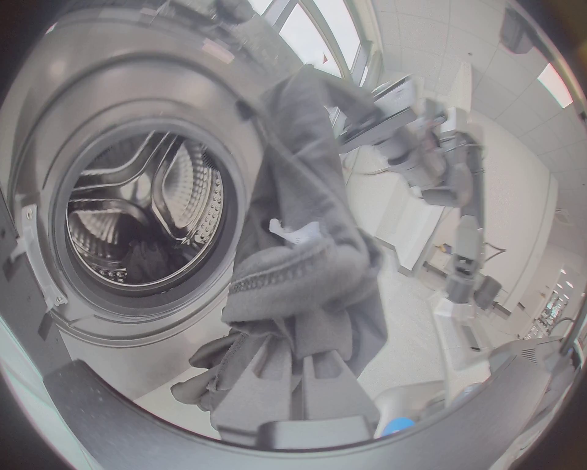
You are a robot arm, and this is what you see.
pixel (175,125) camera depth:
5.5 inches
camera range to pixel (186,303):
10.6 inches
farthest of pixel (374,204) and pixel (177,291):
pixel (374,204)
nearest to cam (pixel (256,127)|pixel (200,202)):
pixel (256,127)
true distance pixel (200,202) to pixel (175,125):
16.4 inches
pixel (173,148) camera depth:
13.8 inches
